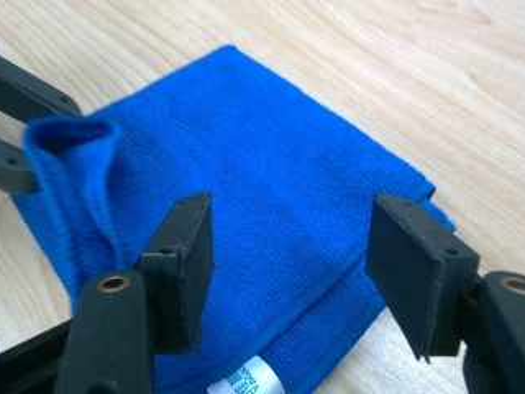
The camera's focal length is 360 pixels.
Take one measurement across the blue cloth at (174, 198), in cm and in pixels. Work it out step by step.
True size ≈ 14.3 cm
Endpoints: (62, 118), (361, 332)
Size in pixels = √((361 − 62)² + (332 − 118)²) = 368 px
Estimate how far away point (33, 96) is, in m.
0.145
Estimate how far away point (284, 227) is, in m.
0.149
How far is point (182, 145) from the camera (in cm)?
17.0
